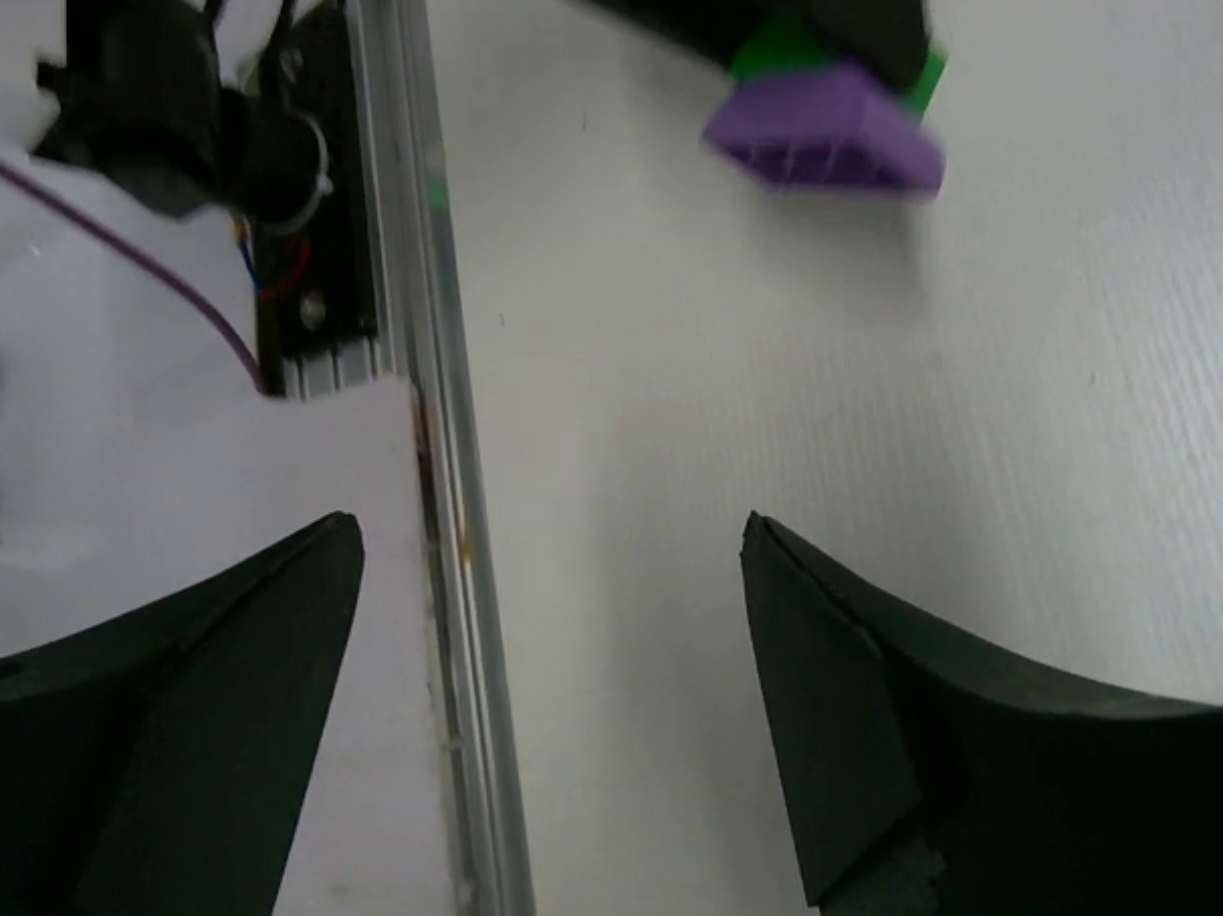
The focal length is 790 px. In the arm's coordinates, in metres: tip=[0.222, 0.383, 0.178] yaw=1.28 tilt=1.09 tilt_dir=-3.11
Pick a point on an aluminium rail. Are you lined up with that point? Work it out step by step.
Aluminium rail: at (434, 352)
Where the gripper would land if lowered straight down: (801, 533)
Error right in the picture: about -0.183 m
Error up in the picture: about 0.089 m
Picture right, in the arm's axes = (cos(yaw), sin(yaw)) = (cos(1.28), sin(1.28)) = (0.287, 0.958)
Picture up, in the arm's axes = (-sin(yaw), cos(yaw)) = (-0.958, 0.287)
Move = error right * picture right + error up * picture up = -0.183 * (0.287, 0.958) + 0.089 * (-0.958, 0.287) = (-0.138, -0.150) m
New position = tip + move = (0.222, 0.383) + (-0.138, -0.150) = (0.084, 0.233) m
Distance to move = sqrt((-0.138)^2 + (-0.150)^2) = 0.204 m
Lined up (within 0.02 m)? 0.204 >= 0.02, so no
